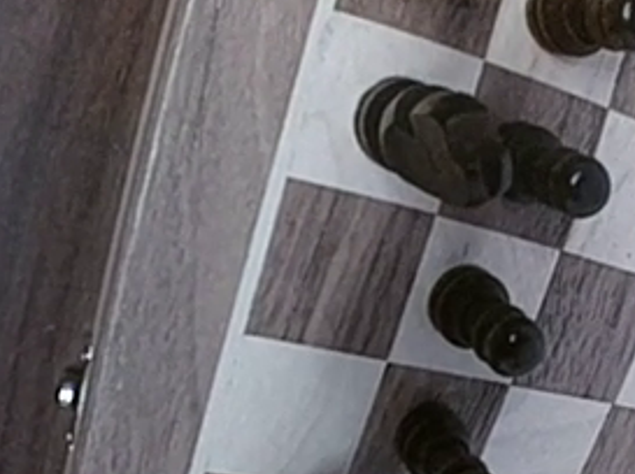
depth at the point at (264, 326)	146 mm
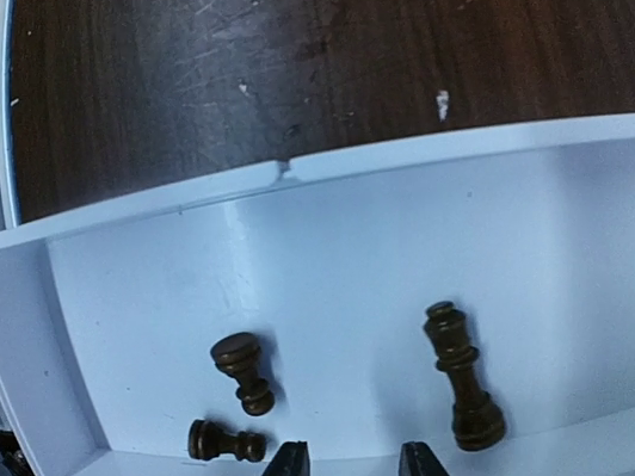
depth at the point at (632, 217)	104 mm
